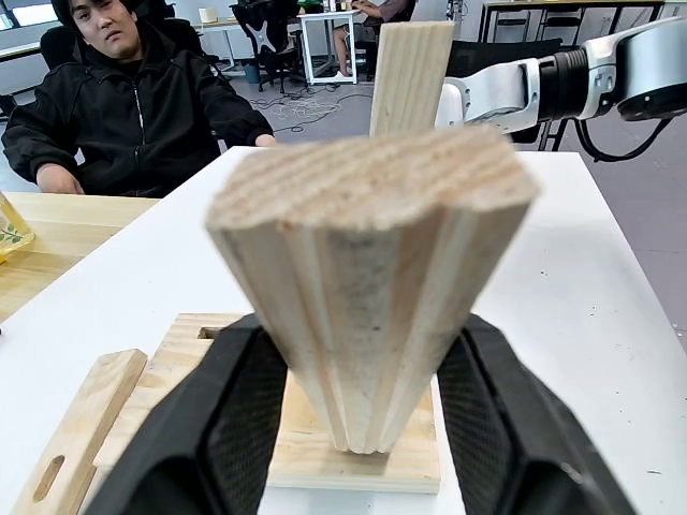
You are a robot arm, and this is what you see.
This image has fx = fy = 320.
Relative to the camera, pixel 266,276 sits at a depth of 0.06 m.
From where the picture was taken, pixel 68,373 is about 0.29 m away.
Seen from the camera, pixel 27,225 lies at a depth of 0.49 m.
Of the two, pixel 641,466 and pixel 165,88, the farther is pixel 165,88.
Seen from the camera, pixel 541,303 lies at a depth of 0.33 m.
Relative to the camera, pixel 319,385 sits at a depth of 0.09 m.
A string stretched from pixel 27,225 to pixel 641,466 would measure 0.77 m.
